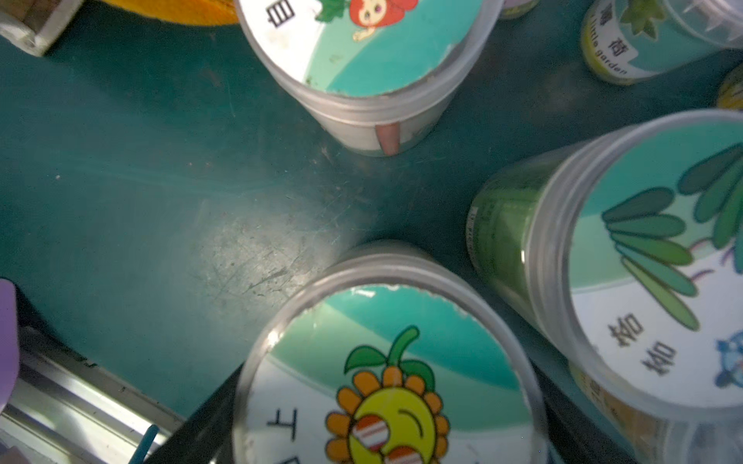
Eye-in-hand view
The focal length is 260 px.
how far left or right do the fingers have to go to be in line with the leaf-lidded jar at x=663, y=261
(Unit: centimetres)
right: 7.5
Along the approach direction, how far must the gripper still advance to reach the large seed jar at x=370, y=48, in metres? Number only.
0.027
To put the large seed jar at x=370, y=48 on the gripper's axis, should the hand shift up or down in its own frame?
up
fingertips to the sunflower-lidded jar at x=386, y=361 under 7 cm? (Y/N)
Y
